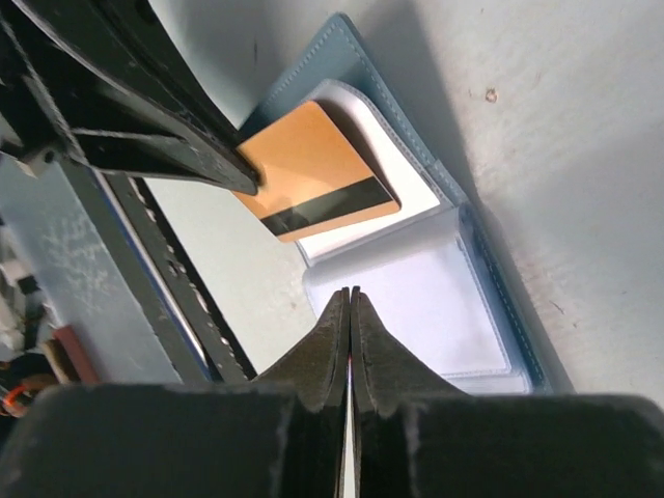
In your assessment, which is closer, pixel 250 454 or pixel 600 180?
pixel 250 454

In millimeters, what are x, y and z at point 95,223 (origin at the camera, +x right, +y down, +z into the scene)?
(-220, -24, 428)

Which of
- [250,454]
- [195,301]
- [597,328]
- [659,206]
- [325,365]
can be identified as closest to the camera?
[250,454]

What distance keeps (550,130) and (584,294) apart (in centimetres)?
5.4

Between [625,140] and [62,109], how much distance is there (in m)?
0.201

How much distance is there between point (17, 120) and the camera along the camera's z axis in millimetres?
188

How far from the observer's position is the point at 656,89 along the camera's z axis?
0.358ft

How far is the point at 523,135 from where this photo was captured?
0.448ft

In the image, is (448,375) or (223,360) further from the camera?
(223,360)

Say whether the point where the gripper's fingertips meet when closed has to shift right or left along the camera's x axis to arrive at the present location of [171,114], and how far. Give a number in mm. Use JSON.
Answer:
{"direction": "left", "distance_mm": 69}

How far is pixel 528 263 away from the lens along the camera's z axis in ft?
0.492

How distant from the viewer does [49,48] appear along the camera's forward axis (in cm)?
16.9

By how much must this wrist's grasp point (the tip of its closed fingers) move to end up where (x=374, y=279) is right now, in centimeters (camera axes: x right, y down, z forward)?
(1.2, -0.4, 3.8)

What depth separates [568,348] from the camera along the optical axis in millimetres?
151

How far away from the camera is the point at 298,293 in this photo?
0.253 metres

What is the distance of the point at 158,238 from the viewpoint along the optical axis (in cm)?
35.4

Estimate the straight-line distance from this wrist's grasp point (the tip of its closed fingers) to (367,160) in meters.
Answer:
0.053

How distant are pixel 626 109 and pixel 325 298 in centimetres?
14.2

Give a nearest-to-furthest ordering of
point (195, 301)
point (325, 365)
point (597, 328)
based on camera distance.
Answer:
point (325, 365) < point (597, 328) < point (195, 301)

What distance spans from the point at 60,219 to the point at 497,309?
0.511 metres

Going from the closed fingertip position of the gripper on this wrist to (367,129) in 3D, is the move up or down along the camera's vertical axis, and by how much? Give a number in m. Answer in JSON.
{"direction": "up", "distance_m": 0.060}

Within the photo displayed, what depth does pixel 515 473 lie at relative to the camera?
0.095ft

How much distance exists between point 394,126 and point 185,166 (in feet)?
0.336

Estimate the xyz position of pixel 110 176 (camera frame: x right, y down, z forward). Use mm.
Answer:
(-180, -59, 373)

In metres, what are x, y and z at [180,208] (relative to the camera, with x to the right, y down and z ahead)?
(-0.105, -0.028, 0.315)

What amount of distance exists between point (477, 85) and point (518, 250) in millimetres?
57

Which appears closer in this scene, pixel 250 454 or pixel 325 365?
pixel 250 454
